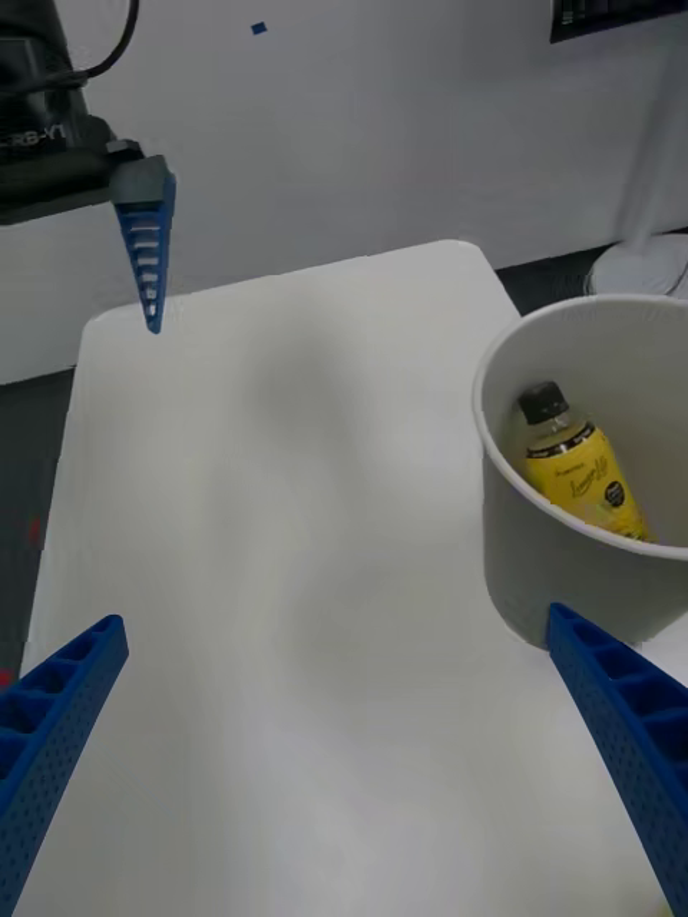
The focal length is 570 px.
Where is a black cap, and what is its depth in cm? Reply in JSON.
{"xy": [541, 403], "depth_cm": 41.7}
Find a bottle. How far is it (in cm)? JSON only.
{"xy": [565, 456], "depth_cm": 40.7}
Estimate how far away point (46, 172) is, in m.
0.329
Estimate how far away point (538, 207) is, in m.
1.821
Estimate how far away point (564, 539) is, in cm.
31.0
